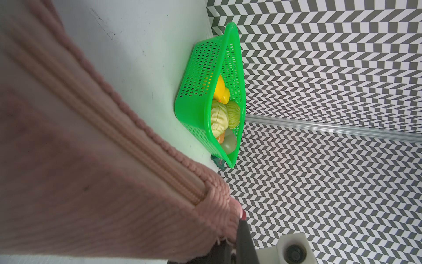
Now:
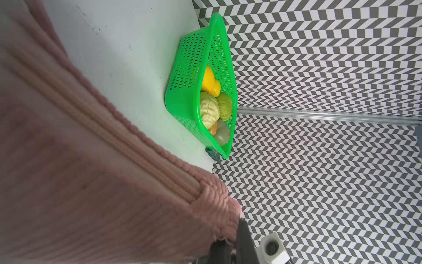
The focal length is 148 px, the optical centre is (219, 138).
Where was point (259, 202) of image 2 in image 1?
[263, 215]
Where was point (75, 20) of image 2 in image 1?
[91, 25]
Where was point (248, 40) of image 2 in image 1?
[260, 50]
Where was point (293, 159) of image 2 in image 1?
[299, 171]
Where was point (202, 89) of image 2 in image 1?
[213, 98]
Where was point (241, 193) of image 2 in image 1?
[244, 203]
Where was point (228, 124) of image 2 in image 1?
[235, 132]
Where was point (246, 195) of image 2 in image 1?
[250, 205]
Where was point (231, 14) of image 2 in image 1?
[245, 23]
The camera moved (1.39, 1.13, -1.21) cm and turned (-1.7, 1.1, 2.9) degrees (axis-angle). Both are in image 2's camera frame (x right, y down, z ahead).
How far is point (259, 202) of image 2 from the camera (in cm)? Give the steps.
In image 1: (263, 215)
Lens distortion: small, but non-square pixels can throw off triangulation
Depth: about 72.1 cm
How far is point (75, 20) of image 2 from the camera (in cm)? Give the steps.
In image 1: (91, 25)
Lens distortion: small, but non-square pixels can throw off triangulation
Depth: about 16.6 cm
